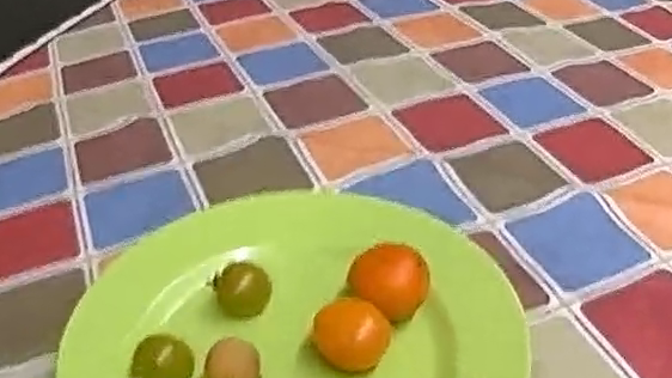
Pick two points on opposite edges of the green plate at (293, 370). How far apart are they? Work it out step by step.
Actual size: about 21.6 cm
Edges: (56, 370), (529, 370)
Apparent size = 529 - 56 = 473 px
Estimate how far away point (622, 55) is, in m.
0.602
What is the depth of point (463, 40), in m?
0.639
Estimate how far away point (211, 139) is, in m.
0.525
